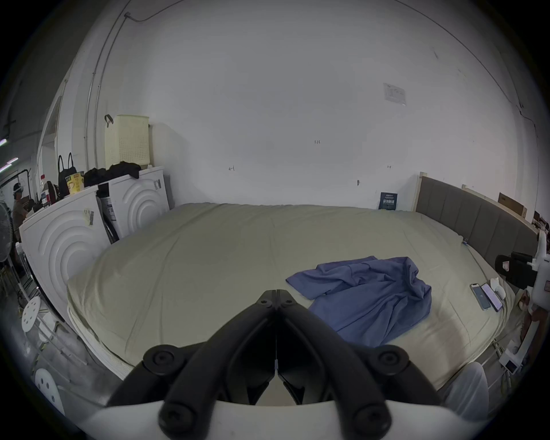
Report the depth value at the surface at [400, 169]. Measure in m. 1.048 m
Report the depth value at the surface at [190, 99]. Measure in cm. 99.5 cm
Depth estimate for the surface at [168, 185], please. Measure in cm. 131.5 cm
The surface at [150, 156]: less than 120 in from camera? Yes
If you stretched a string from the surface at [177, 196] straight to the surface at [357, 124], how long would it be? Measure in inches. 64.8 in
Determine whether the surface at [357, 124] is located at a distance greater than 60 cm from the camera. Yes
